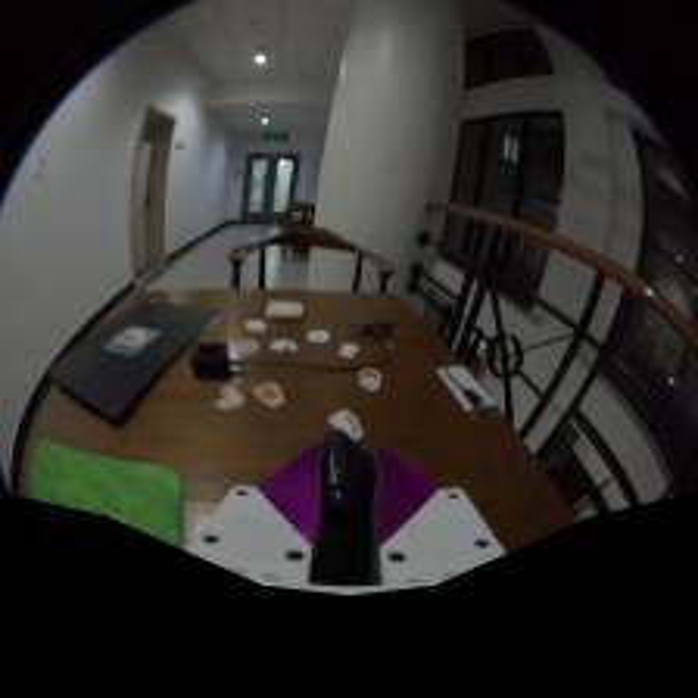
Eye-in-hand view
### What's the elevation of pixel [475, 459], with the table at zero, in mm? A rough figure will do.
0 millimeters

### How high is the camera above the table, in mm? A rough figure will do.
230 millimeters

